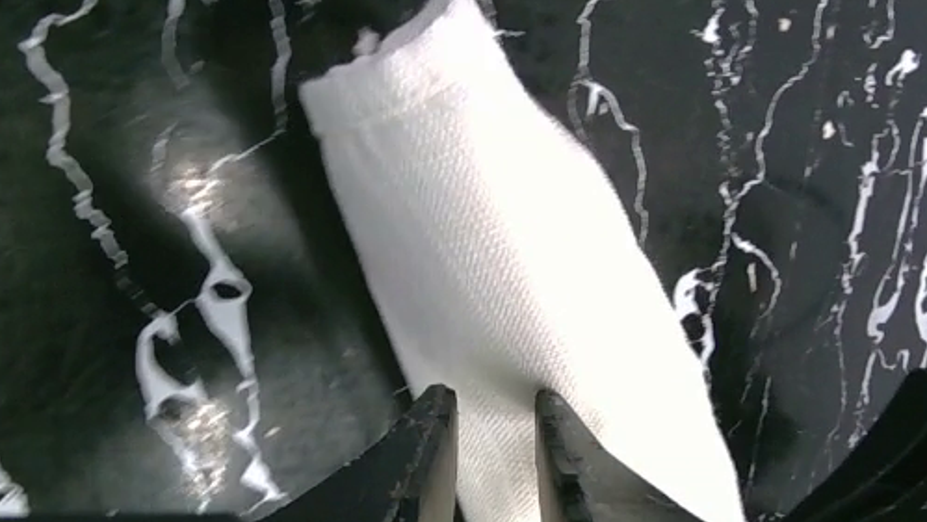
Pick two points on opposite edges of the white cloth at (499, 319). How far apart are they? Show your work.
Physical size ≈ 6.7 cm
Endpoints: (400, 360), (647, 261)
Apparent size = √((647 − 400)² + (360 − 261)²) = 266 px
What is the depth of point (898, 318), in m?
0.34
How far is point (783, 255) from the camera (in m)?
0.28
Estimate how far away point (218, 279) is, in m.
0.16
